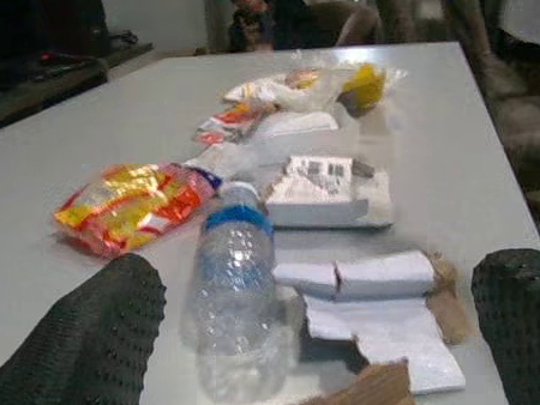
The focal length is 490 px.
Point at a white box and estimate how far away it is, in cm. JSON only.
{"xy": [324, 187], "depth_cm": 37.4}
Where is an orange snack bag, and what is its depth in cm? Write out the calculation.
Position in the image: (131, 204)
Edge pixels: (73, 243), (189, 166)
Size in pixels = sqrt((189 - 73)**2 + (243 - 166)**2) = 139 px
True size ~ 11.5 cm
Distance = focal length * true size / size in pixels = 490 * 11.5 / 139 = 40.5 cm
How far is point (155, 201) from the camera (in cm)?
39.1
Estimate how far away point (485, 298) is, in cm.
9.4
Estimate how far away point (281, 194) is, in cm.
36.7
